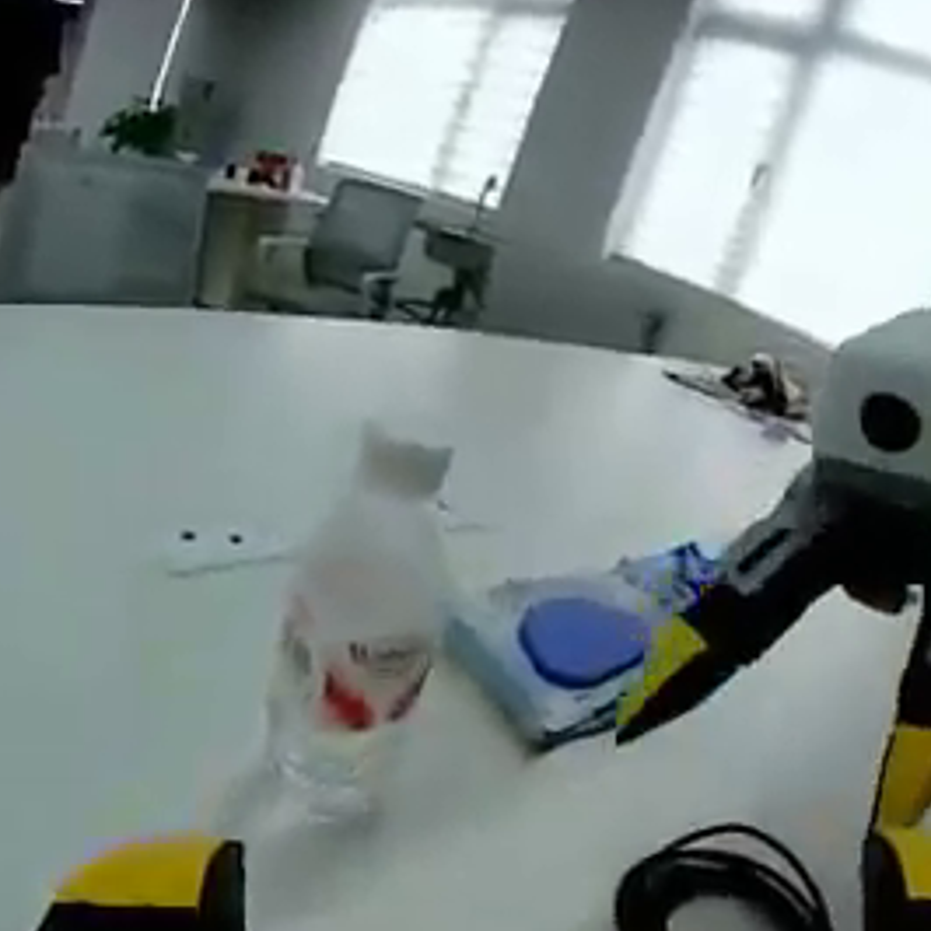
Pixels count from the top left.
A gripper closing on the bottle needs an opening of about 5.7 cm.
